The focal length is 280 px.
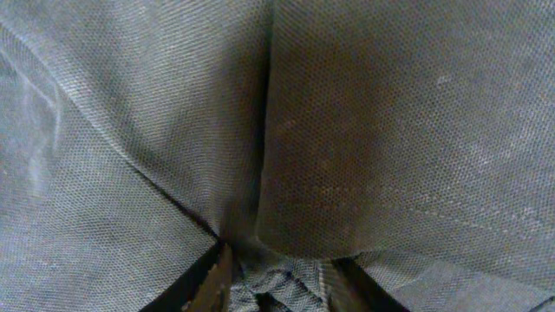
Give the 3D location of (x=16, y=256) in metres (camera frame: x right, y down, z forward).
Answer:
(-0.094, 0.037, 0.102)

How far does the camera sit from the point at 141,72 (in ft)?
0.264

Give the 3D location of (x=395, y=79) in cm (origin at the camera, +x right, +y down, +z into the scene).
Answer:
(3.0, -1.9, 6.9)

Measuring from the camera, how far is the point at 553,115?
74mm

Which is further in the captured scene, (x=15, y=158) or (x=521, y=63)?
(x=15, y=158)

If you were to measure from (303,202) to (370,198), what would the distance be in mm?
18

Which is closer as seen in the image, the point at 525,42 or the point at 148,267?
the point at 525,42

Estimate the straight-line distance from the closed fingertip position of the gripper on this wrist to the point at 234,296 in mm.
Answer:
19

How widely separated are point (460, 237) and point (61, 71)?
0.398 feet

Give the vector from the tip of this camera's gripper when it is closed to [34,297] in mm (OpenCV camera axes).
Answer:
(-87, 17, 7)

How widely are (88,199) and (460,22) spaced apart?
4.72 inches

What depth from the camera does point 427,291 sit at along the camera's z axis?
9.0 centimetres

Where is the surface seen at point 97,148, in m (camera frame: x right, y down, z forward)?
(-0.057, -0.002, 0.089)

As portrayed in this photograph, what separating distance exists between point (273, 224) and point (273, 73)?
0.130 ft

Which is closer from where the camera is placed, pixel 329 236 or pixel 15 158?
pixel 329 236

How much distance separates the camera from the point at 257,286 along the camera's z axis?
0.090 metres

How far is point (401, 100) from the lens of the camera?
71 mm

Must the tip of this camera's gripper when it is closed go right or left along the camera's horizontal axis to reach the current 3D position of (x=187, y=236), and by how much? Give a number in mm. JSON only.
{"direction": "left", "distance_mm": 28}

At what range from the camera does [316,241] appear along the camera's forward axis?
75 mm

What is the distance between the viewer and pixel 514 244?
0.258 ft

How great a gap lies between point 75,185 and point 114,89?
0.035 meters

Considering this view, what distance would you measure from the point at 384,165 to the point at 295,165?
24mm

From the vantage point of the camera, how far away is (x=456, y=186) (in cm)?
7.3

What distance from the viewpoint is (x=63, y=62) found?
0.080 m
